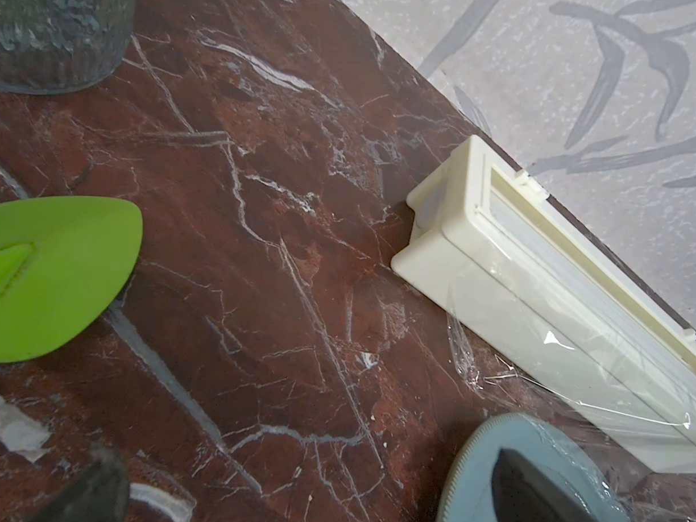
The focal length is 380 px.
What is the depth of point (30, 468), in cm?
14.4
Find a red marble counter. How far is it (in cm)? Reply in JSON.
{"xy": [237, 270], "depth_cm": 22.5}
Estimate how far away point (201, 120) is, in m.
0.258
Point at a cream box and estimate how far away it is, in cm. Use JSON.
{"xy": [472, 246], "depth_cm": 24.4}
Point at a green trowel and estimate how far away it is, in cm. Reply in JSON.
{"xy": [12, 282], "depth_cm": 14.2}
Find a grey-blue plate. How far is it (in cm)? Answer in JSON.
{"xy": [468, 512], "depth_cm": 21.9}
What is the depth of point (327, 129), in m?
0.324
